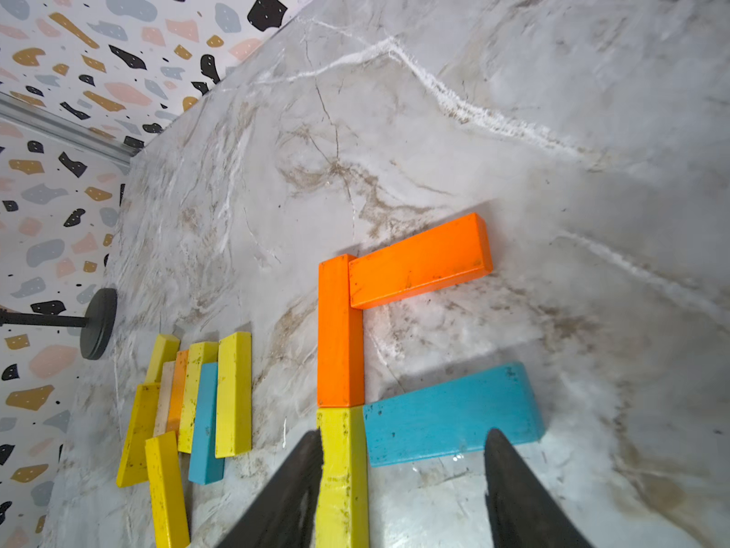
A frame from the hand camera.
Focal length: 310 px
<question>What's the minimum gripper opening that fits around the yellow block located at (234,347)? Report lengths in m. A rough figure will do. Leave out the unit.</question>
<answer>0.03</answer>
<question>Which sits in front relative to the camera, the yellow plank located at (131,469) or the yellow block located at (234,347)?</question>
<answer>yellow block</answer>
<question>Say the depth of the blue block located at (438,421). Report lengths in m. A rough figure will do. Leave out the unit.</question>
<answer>0.15</answer>
